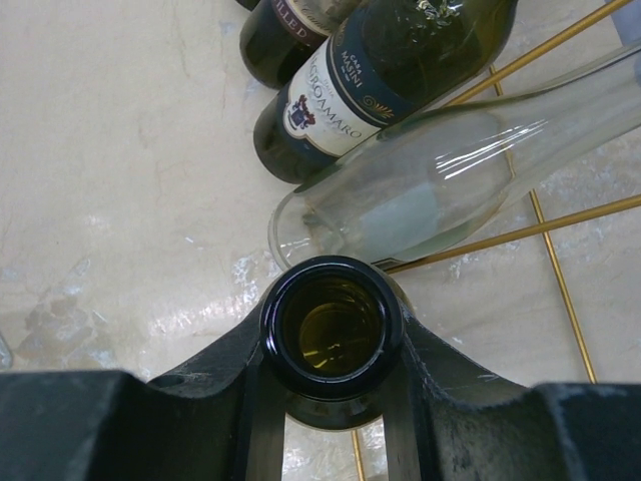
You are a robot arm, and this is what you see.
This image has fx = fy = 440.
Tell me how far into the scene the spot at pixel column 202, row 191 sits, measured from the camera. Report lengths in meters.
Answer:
roughly 0.420 meters
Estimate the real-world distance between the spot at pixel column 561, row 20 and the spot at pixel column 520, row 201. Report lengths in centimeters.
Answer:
roughly 17.1 centimeters
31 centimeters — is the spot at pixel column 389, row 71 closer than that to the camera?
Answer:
yep
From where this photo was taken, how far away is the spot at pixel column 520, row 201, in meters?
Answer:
roughly 0.365 meters
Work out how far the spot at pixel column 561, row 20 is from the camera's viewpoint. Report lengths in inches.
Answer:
roughly 14.9 inches
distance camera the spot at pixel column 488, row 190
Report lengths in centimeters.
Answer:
roughly 21.7 centimeters
